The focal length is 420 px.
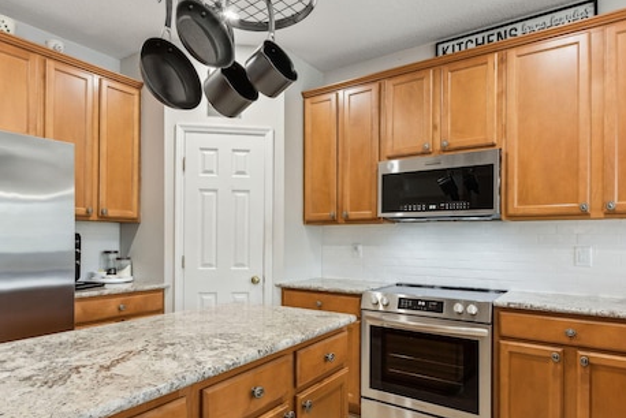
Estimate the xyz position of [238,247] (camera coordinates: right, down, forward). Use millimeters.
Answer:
(-592, 309, 3253)

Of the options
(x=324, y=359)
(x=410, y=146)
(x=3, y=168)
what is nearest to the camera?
(x=324, y=359)

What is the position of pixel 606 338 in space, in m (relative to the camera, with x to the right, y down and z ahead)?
(1.48, 0.66, 2.27)

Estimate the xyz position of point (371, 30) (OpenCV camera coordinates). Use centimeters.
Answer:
(41, -131, 324)

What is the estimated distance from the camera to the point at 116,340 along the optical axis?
1.33 m

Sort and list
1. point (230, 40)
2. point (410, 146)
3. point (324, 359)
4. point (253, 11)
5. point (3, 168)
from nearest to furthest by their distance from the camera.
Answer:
1. point (230, 40)
2. point (324, 359)
3. point (3, 168)
4. point (253, 11)
5. point (410, 146)

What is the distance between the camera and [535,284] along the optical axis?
2966 mm

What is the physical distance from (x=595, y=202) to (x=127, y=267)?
315 cm

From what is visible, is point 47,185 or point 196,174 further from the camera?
point 196,174

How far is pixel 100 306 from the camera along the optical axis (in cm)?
259

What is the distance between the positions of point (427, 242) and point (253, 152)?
1531 mm

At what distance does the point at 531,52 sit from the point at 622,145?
763 mm

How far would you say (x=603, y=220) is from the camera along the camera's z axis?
2.81 meters

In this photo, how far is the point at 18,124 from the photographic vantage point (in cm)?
252

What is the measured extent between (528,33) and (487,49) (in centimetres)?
25

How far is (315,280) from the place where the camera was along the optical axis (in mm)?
3559

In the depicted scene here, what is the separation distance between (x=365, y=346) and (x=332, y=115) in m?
1.83

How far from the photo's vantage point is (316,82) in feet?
12.9

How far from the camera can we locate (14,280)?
6.48ft

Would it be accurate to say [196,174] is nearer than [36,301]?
No

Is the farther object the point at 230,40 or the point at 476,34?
the point at 476,34

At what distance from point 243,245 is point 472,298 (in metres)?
1.65

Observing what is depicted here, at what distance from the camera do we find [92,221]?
10.4ft
